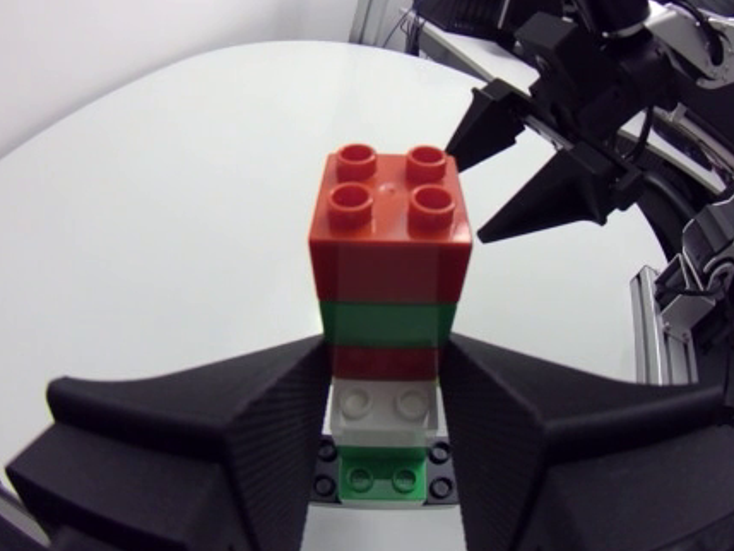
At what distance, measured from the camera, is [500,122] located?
0.866 feet

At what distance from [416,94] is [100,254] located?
2.004 feet

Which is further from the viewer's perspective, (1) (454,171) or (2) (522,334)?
(2) (522,334)

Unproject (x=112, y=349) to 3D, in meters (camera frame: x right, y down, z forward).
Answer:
(-0.211, 0.066, 0.268)

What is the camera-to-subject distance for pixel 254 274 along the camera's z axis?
13.80 inches

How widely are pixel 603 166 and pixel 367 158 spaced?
0.551 ft

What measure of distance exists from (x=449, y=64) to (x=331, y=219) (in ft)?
4.116

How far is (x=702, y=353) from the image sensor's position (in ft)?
1.157

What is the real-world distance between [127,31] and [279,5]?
468mm

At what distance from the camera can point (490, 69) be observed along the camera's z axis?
0.945 m

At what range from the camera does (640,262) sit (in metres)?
0.504

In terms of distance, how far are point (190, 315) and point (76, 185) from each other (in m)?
0.250

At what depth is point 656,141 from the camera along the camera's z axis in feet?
3.379

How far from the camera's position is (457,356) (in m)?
0.091

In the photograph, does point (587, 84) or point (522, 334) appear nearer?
point (587, 84)

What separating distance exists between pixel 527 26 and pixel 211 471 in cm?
26.3

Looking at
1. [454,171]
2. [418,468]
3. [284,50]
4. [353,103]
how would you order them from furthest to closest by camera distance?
[284,50], [353,103], [418,468], [454,171]

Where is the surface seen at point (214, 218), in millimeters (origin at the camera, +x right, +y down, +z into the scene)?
(-160, -57, 383)

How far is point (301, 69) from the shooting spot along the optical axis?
66.5 cm

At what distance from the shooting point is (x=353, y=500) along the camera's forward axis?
0.124 meters

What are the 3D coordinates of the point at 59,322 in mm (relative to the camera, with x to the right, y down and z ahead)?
(-275, 50, 265)

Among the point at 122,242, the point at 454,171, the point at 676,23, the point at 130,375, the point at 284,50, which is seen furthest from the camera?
the point at 284,50

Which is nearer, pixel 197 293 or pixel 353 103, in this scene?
pixel 197 293
